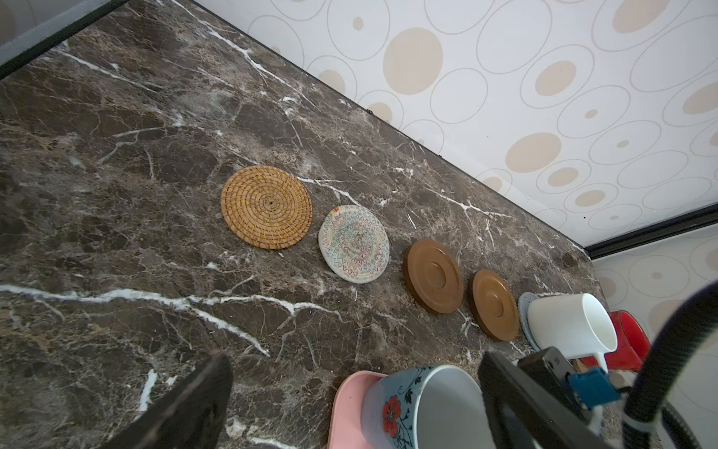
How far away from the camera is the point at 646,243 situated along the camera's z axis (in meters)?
0.678

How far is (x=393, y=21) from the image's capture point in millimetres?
414

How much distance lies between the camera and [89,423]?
0.569 ft

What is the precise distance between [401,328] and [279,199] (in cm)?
22.0

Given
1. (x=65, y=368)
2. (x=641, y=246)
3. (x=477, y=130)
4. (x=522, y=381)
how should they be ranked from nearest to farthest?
(x=522, y=381) < (x=65, y=368) < (x=477, y=130) < (x=641, y=246)

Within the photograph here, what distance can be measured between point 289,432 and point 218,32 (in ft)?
1.658

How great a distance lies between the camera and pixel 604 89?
0.451 metres

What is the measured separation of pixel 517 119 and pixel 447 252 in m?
0.314

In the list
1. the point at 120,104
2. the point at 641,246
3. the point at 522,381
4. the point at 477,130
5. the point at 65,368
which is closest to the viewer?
the point at 522,381

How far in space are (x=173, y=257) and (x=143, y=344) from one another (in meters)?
0.071

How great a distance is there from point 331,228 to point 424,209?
0.198 m

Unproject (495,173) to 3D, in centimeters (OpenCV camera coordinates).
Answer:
(33.2, -11.6, 62.1)

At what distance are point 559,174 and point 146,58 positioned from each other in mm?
795

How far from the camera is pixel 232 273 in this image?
258mm

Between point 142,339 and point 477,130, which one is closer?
point 142,339

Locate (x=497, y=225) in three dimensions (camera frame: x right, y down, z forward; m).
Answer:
(0.303, 0.002, 0.556)

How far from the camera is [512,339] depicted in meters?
0.425

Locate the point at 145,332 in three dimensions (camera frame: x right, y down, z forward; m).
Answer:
(-0.177, 0.084, 0.207)

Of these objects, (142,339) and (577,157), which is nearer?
(142,339)

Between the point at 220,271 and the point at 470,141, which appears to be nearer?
the point at 220,271

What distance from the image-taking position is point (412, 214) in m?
0.432

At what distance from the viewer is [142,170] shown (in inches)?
10.08

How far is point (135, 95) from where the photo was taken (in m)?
0.285
